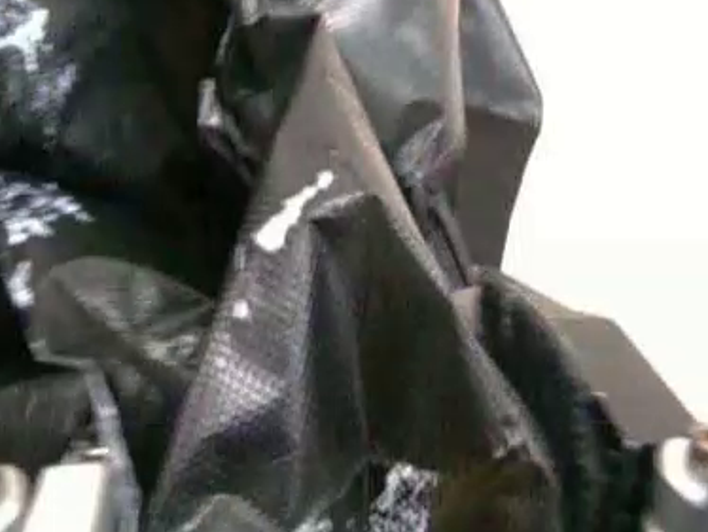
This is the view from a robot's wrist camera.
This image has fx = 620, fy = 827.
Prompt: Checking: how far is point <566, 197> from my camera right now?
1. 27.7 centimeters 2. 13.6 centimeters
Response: 1.

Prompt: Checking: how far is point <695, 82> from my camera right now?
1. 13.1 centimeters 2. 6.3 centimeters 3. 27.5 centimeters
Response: 3.

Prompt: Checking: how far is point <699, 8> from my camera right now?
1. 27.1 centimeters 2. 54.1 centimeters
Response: 1.

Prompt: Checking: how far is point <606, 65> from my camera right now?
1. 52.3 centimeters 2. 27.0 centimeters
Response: 2.

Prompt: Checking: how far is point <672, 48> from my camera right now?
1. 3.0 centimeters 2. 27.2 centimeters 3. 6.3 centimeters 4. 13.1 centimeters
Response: 2.

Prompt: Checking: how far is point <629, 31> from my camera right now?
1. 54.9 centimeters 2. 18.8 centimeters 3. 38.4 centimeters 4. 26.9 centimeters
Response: 4.

